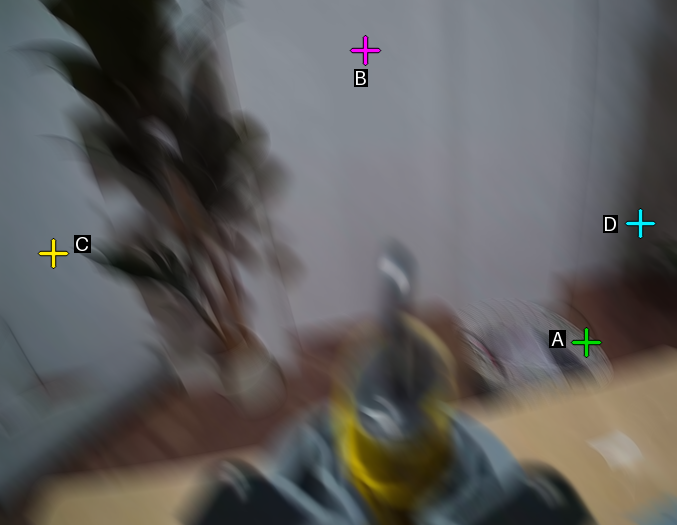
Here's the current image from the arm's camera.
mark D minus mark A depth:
0.77 meters
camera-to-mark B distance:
1.44 meters
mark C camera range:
1.64 meters
